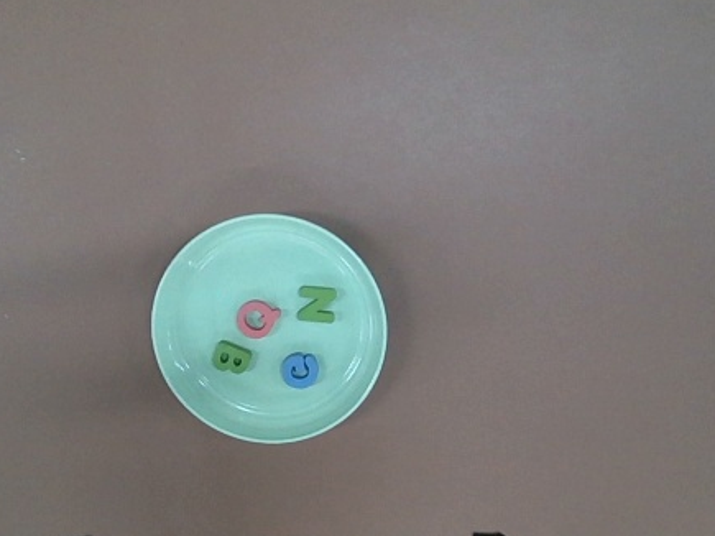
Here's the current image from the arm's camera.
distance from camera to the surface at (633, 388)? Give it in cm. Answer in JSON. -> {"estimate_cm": 56}
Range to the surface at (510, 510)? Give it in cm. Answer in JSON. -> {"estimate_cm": 58}
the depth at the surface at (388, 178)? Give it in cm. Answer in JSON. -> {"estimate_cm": 53}
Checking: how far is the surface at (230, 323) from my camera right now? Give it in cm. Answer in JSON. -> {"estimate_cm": 55}
